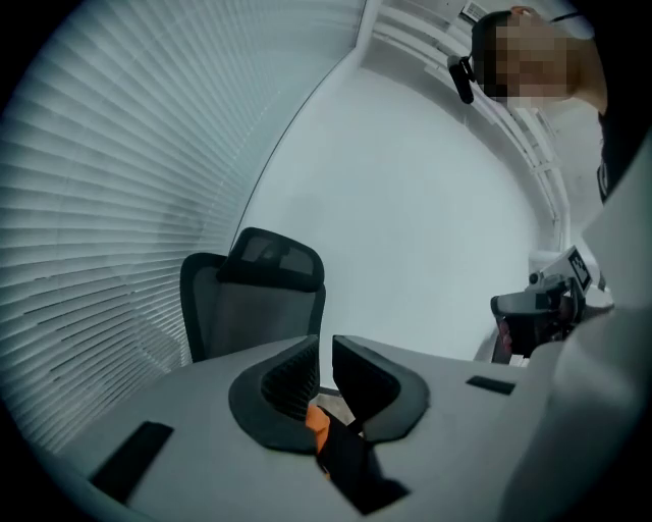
[request] What distance is the surface at (340, 245) from the camera at? (Unit: inches) Leave out the unit.
[reply] 27.6
[request] Out of the surface at (234, 164) and the surface at (259, 187), which one is the farther away?
[reply] surface at (259, 187)
[request] Say the depth of the surface at (218, 289). (Unit: inches) Leave out the unit.
[reply] 14.3
